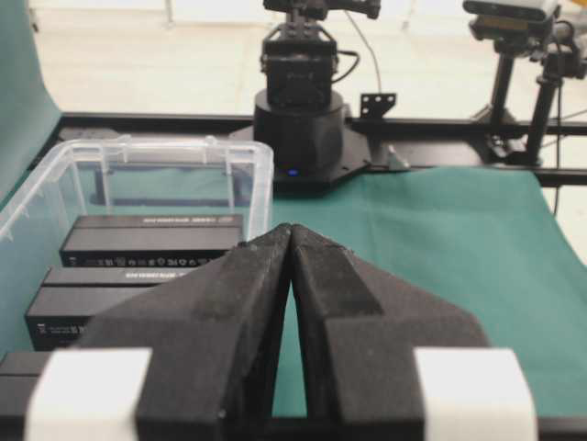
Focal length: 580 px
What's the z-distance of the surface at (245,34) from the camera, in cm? 337.9 centimeters.
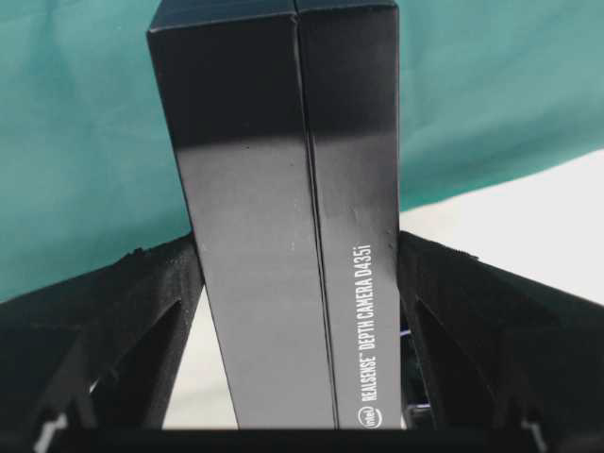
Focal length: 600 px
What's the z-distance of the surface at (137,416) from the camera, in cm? 12.4 centimeters.
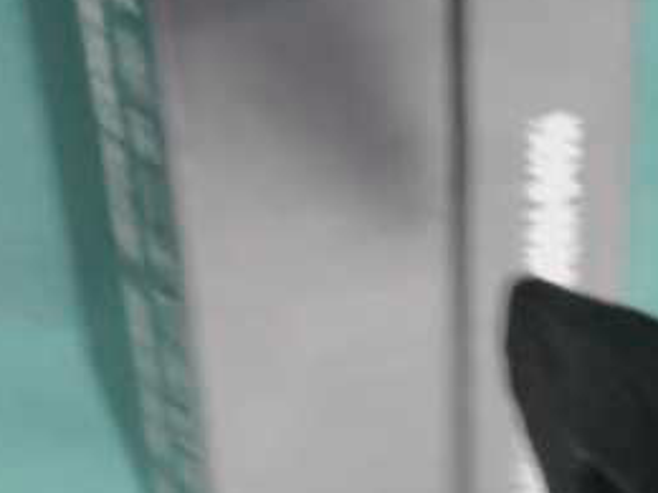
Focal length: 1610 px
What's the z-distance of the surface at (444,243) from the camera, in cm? 17.6 centimeters.
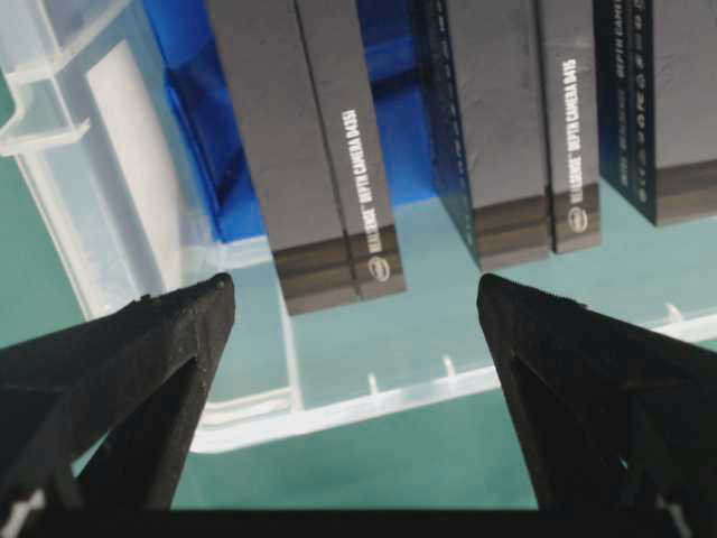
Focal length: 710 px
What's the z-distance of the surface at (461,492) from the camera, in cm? 52.0 centimeters.
